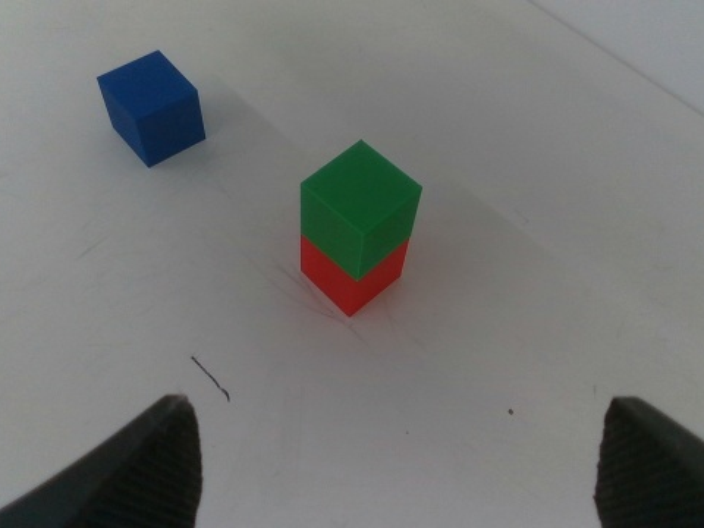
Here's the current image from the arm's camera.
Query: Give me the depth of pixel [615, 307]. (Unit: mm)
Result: That's 466 mm.
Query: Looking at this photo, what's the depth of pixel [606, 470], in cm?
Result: Approximately 11.4 cm.
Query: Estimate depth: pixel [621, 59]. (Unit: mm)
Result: About 593 mm.
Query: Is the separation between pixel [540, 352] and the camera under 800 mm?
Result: Yes
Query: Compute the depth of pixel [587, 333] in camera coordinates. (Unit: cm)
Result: Pixel [587, 333] sits about 45.2 cm away.
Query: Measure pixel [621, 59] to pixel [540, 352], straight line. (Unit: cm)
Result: Somewhere around 30.9 cm.
